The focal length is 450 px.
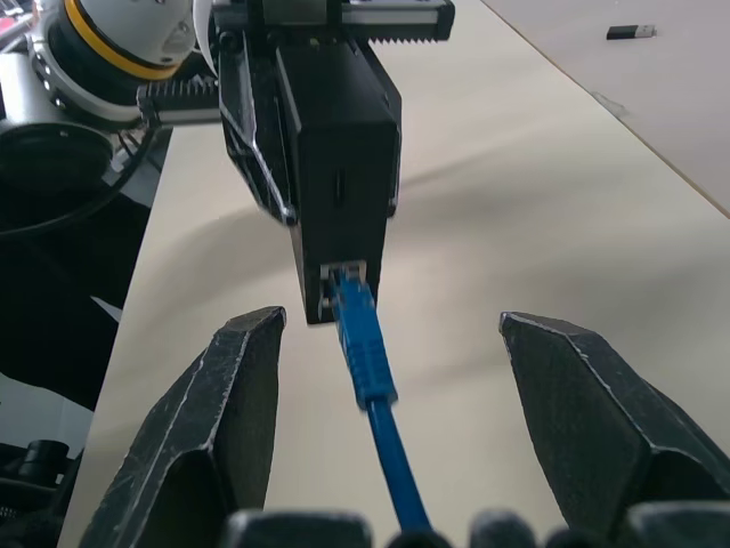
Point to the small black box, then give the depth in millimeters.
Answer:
(342, 147), 97 millimeters

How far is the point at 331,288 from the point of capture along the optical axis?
120 millimetres

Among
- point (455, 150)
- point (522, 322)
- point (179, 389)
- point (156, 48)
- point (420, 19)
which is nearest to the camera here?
point (179, 389)

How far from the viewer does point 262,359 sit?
0.083 meters

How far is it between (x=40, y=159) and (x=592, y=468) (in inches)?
11.48

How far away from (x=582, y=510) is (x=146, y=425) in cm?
6.8

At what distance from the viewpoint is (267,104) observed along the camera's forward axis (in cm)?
11.2

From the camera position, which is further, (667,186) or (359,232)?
(667,186)

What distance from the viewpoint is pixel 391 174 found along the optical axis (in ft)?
0.348

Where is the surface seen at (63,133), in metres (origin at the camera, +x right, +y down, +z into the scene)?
(-0.158, -0.075, 0.237)

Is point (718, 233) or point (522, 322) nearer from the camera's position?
point (522, 322)

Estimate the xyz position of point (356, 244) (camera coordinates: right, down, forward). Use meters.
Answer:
(-0.001, -0.007, 0.115)

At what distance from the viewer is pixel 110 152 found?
10.50 inches

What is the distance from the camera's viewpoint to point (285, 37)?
0.121 m

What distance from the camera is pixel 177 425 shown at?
2.42 inches

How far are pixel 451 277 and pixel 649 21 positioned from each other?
306 millimetres

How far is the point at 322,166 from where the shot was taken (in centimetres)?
9.8

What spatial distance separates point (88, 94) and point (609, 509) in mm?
267

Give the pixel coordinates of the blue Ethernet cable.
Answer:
(371, 367)
